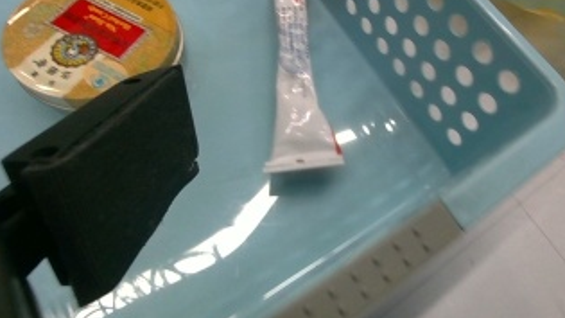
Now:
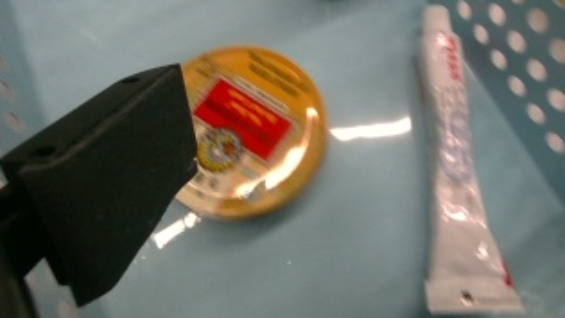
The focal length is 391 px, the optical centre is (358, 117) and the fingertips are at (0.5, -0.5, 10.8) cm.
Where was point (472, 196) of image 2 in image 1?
[306, 83]
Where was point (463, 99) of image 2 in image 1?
[302, 15]
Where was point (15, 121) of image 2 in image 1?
out of view
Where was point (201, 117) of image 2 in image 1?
[61, 26]
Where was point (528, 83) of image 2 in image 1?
[358, 3]
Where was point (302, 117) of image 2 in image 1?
[156, 26]
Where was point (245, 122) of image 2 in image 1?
[101, 29]
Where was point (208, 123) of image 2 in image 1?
[67, 30]
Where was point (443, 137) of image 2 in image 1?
[283, 41]
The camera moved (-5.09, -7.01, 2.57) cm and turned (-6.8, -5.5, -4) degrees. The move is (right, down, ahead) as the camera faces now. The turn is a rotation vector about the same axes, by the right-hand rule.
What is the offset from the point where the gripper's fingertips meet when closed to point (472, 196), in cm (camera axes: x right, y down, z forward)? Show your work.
In image 1: (306, 83)
Lens distortion: small
With the camera's turn undone = (306, 83) rotated by (6.8, 5.5, 4) degrees = (347, 34)
Shift in y = 34 - 196 = -162 px
Pixels from centre = 34 - 117 = -83 px
Depth = (focal length * move down - pixels from centre * move ahead) / shift = (391 * (-7.01) - (-83) * 2.57) / (-162) = (-2740.91 - (-213.31)) / (-162) = -2527.6 / (-162) = 15.6 cm
Right of the camera = (x - centre x) * depth / focal length = (472 - 358) * 15.6 / 391 = 4.5 cm
Down from the camera = (y - centre y) * depth / focal length = (196 - 117) * 15.6 / 391 = 3.2 cm
Offset = (right, down, depth) - fingertips = (4.5, 3.2, 15.6) - (0.5, -0.5, 10.8) = (4.0, 3.7, 4.8) cm
If I closed now, would that point be between the fingertips? no
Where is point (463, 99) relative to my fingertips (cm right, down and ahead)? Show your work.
In image 1: (302, 15)
Lens distortion: small
With the camera's turn undone = (302, 15) rotated by (6.8, 5.5, 4) degrees = (348, -38)
Shift in y = -38 - 99 = -137 px
Pixels from centre = -38 - 117 = -155 px
Depth = (focal length * move down - pixels from centre * move ahead) / shift = (391 * (-7.01) - (-155) * 2.57) / (-137) = (-2740.91 - (-398.35)) / (-137) = -2342.56 / (-137) = 17.1 cm
Right of the camera = (x - centre x) * depth / focal length = (463 - 358) * 17.1 / 391 = 4.6 cm
Down from the camera = (y - centre y) * depth / focal length = (99 - 117) * 17.1 / 391 = -0.8 cm
Offset = (right, down, depth) - fingertips = (4.6, -0.8, 17.1) - (0.5, -0.5, 10.8) = (4.1, -0.3, 6.3) cm
If I closed now, would that point be between the fingertips? no
